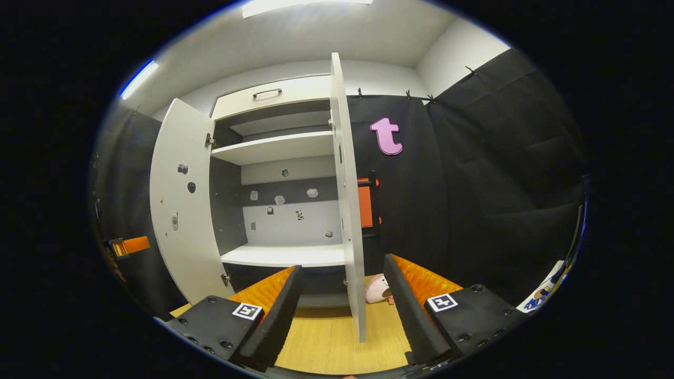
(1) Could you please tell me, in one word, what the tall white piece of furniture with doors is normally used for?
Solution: Storage
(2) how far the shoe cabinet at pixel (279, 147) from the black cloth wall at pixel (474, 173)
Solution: ~103 centimeters
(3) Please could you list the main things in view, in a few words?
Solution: White cabinet, black curtains, pink letter, gripper fingers, ceiling lights
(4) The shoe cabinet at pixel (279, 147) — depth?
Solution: ~58 centimeters
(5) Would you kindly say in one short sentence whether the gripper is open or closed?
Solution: The gripper is open.
